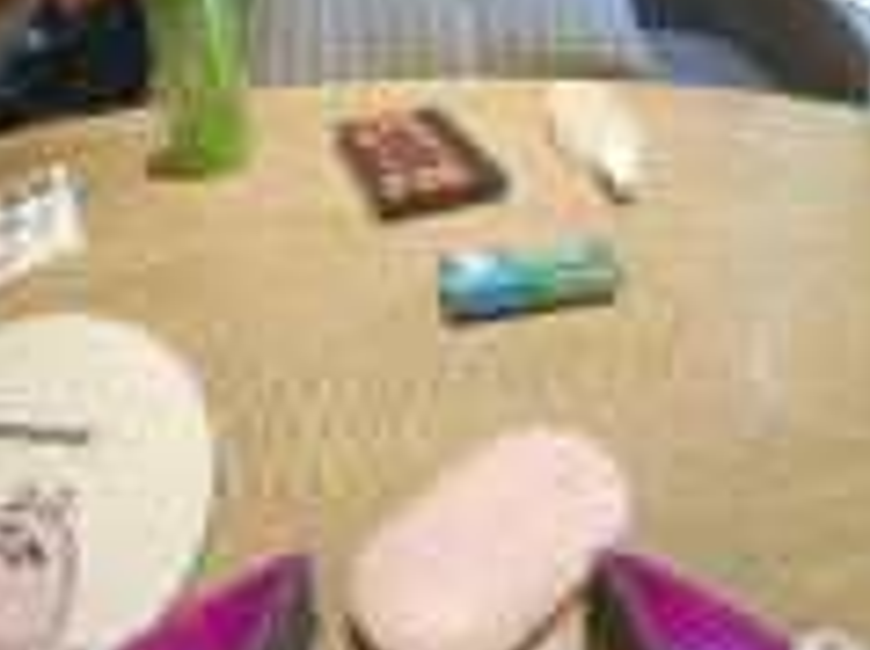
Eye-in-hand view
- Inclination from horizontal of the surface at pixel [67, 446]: 0 degrees
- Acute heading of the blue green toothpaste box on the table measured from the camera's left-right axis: 10 degrees
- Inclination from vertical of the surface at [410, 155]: 89 degrees
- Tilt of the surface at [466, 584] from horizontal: 6 degrees
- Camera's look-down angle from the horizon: 42 degrees
